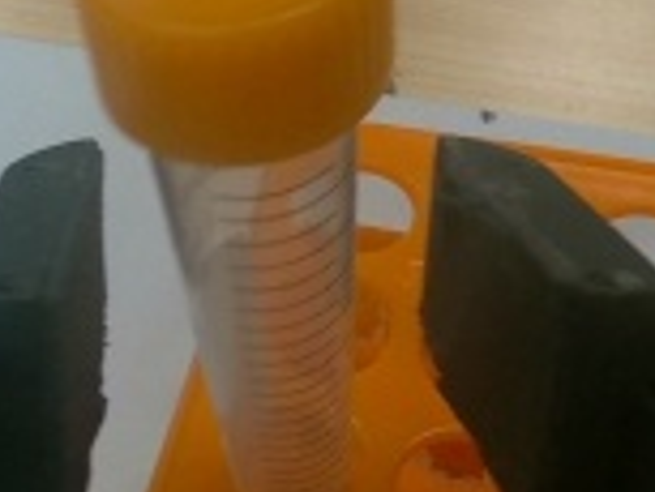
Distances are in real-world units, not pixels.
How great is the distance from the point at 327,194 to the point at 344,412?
0.135ft

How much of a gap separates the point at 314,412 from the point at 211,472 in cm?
3.2

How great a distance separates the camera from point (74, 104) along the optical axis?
0.233 m

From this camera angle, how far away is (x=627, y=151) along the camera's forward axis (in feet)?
0.746

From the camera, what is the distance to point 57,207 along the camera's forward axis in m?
0.087

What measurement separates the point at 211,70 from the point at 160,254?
0.151 metres

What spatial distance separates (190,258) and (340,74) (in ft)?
0.084

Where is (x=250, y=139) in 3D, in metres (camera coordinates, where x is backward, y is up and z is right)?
(-0.060, 0.007, -0.005)

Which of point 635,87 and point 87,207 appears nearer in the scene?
point 87,207

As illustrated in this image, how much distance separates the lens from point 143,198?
21.5 centimetres

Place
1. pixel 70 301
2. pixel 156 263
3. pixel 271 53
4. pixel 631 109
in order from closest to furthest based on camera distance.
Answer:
1. pixel 271 53
2. pixel 70 301
3. pixel 156 263
4. pixel 631 109

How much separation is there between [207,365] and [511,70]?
0.198m

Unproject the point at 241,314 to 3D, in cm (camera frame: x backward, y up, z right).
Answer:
(-8.2, -0.6, -0.8)

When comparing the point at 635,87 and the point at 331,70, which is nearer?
the point at 331,70

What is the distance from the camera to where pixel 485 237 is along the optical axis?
0.090m

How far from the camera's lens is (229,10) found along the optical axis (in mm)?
56

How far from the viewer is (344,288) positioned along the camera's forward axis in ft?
0.279

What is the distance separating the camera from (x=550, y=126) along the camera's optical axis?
23.3cm

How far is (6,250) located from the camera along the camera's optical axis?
3.11 inches

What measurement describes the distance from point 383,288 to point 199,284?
6.6 cm

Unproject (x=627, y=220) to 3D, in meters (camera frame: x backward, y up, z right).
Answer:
(-0.156, 0.004, 0.047)

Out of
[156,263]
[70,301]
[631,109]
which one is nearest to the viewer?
[70,301]

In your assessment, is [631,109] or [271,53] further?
[631,109]
